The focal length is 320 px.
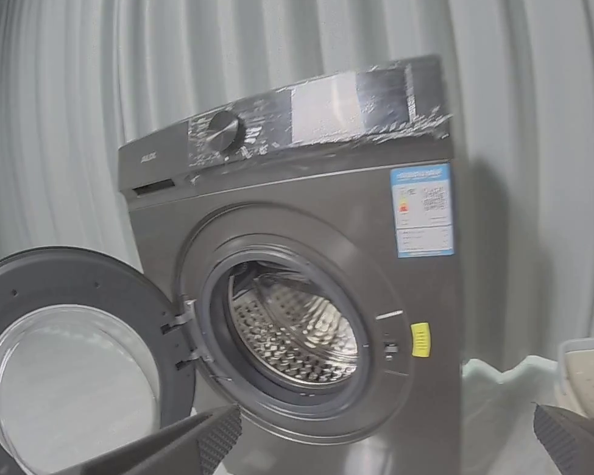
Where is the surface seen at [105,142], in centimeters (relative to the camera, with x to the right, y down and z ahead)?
(-87.4, -42.0, 135.1)

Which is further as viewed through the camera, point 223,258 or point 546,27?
point 546,27

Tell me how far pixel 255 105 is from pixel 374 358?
0.403 meters

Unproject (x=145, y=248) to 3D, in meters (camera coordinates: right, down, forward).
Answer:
(-0.299, 0.020, 0.621)

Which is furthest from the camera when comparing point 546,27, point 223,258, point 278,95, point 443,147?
point 546,27

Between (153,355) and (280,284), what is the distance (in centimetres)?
34.6

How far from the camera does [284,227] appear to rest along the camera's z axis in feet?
1.503

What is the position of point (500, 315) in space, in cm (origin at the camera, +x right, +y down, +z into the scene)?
(60.8, 24.0, 81.2)

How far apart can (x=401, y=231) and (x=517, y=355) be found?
2.729ft

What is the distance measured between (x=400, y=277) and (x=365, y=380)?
0.620ft

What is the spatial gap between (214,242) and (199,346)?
8.74 inches

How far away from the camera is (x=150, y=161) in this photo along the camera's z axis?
54.8 cm

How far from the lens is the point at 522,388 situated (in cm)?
76.0

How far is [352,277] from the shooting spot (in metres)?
0.427

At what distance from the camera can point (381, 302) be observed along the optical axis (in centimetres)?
41.6

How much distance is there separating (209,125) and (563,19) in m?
0.932

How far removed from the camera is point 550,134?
0.686 meters

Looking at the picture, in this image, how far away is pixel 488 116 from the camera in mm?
732

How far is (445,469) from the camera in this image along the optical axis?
16.99 inches

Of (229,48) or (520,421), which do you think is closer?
(520,421)

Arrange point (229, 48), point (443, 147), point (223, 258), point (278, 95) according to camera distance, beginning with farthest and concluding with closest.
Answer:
point (229, 48), point (223, 258), point (278, 95), point (443, 147)

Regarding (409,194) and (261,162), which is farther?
(261,162)

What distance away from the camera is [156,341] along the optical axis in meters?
0.548
